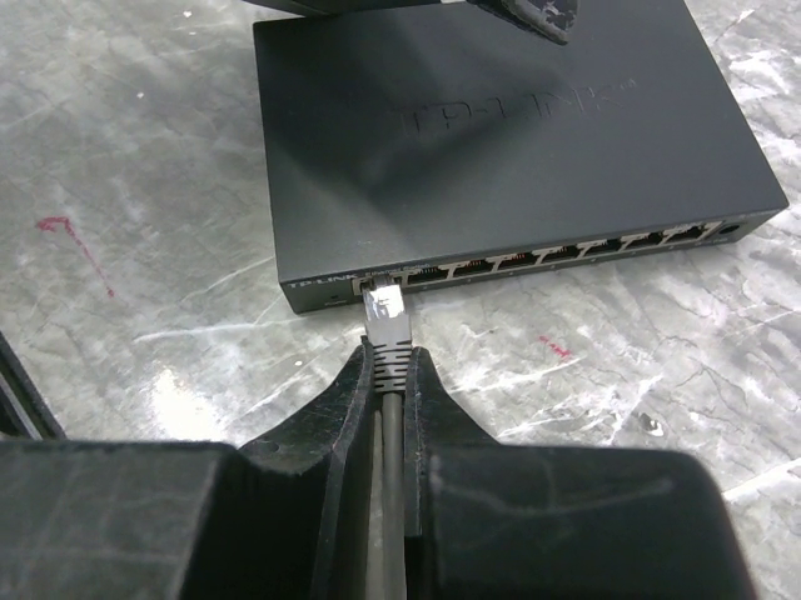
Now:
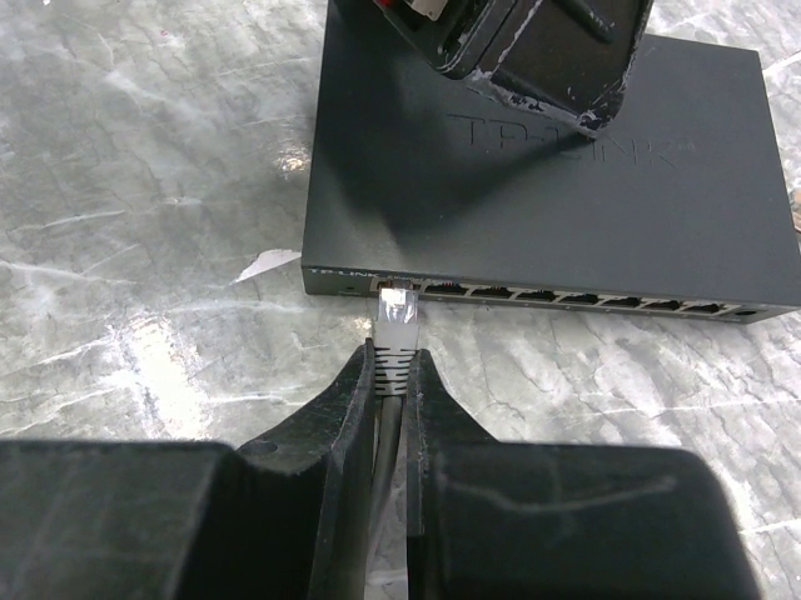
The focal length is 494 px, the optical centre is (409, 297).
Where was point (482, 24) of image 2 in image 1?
moved
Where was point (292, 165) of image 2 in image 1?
hidden
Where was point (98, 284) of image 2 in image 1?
[273, 328]
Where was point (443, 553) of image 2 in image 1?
on the gripper
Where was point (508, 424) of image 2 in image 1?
[684, 354]
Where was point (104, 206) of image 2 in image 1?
[253, 257]
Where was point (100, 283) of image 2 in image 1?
[275, 326]
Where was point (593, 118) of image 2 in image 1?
moved
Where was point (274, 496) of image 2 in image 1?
on the gripper
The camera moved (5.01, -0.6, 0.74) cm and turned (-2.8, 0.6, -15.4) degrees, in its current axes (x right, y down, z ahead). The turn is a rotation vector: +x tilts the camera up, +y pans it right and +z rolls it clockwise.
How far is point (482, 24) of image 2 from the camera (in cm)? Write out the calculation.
Same point in image 1: it moved, so can't triangulate
Depth by eye ≈ 9.2 cm
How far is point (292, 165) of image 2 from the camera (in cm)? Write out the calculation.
Same point in image 1: hidden, so can't triangulate
Depth by eye ≈ 16.9 cm
